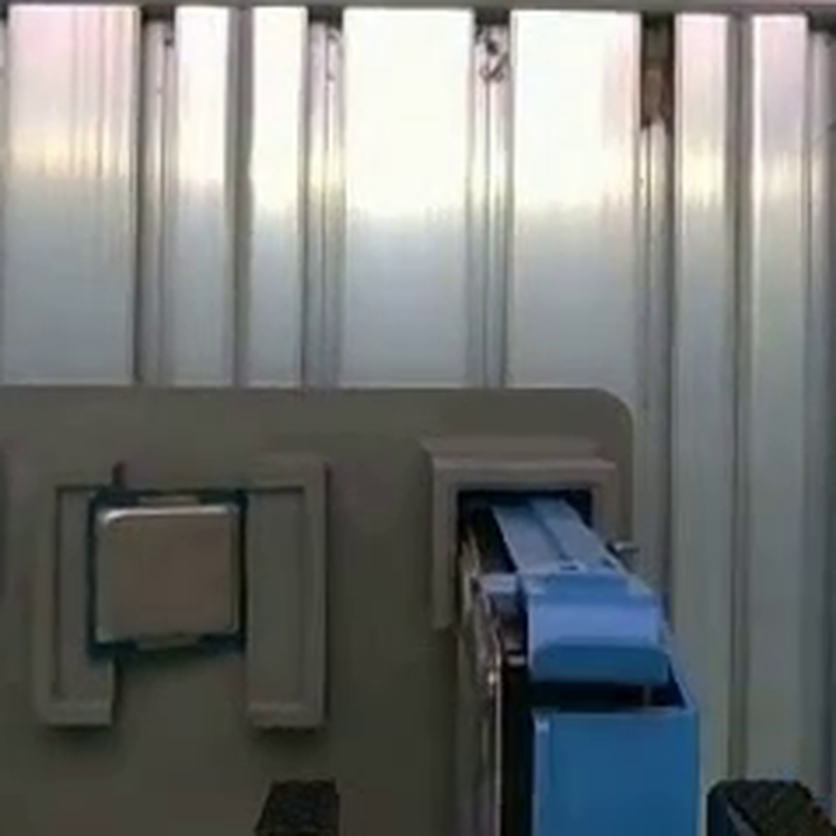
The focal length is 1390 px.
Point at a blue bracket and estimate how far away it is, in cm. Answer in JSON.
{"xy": [613, 718], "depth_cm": 17.1}
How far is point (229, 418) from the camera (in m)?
0.319
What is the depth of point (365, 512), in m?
0.319
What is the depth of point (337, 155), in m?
0.334
